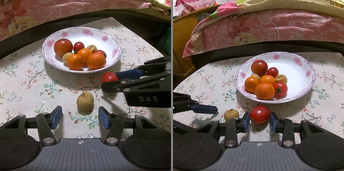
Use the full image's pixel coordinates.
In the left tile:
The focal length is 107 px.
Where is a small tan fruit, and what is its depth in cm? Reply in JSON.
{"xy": [85, 100], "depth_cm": 16.2}
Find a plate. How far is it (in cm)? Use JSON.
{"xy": [115, 54], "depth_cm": 22.6}
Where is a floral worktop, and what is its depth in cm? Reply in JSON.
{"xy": [9, 87], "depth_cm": 19.6}
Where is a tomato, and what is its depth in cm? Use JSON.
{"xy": [109, 77], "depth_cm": 17.6}
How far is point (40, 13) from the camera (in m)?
0.23
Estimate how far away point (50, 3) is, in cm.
22.9
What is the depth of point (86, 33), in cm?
28.8
